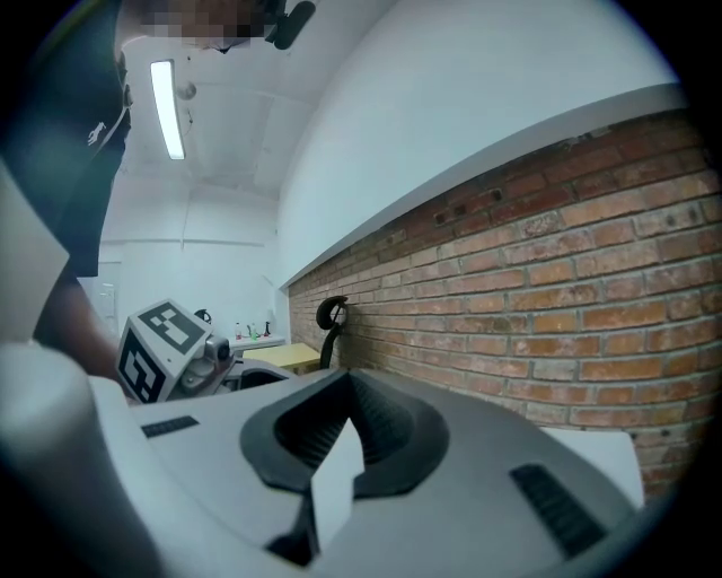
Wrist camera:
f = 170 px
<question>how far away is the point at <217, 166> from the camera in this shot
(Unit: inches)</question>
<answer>Roughly 64.1 inches.</answer>
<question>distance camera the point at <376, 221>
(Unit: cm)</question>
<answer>62.6 centimeters.</answer>
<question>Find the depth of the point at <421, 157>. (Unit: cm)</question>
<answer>Roughly 39.7 centimeters from the viewpoint.</answer>
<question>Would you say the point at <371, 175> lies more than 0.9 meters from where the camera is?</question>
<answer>No</answer>
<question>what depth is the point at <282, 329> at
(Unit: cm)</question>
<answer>Roughly 213.3 centimeters from the viewpoint.</answer>
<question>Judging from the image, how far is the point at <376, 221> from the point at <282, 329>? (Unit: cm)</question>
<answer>201.4 centimeters</answer>
